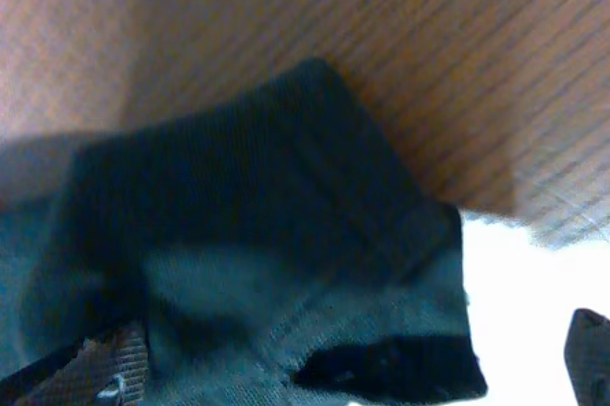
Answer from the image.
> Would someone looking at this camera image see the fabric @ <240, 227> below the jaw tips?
No.
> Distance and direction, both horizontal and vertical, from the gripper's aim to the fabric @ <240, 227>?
2.4 cm to the left and 2.4 cm up.
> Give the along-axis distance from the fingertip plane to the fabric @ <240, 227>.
~1.0 cm.
